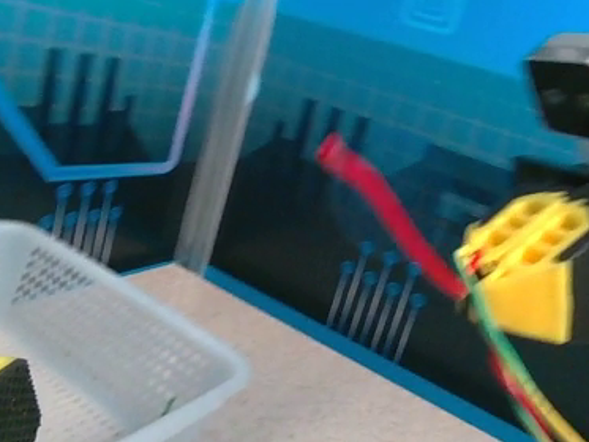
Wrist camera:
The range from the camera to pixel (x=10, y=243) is 65.6 centimetres.
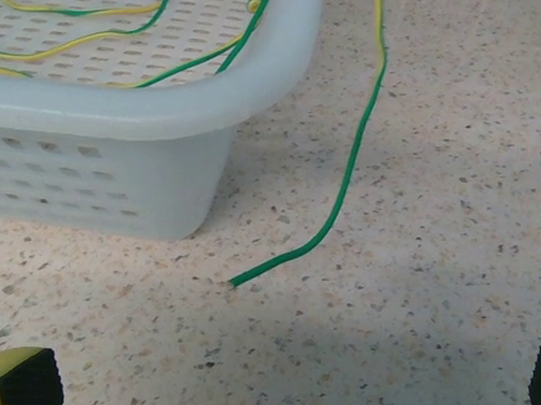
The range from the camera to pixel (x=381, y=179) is 22.8 centimetres.
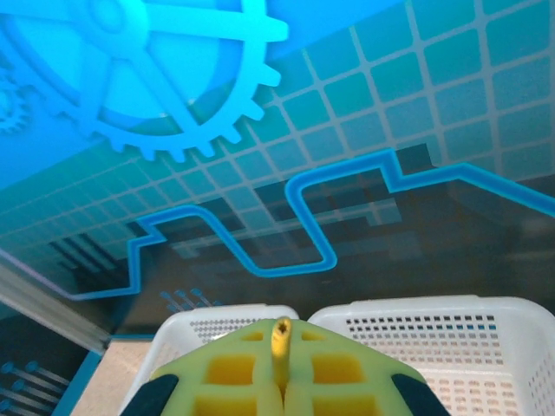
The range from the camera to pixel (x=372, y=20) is 22.7 centimetres.
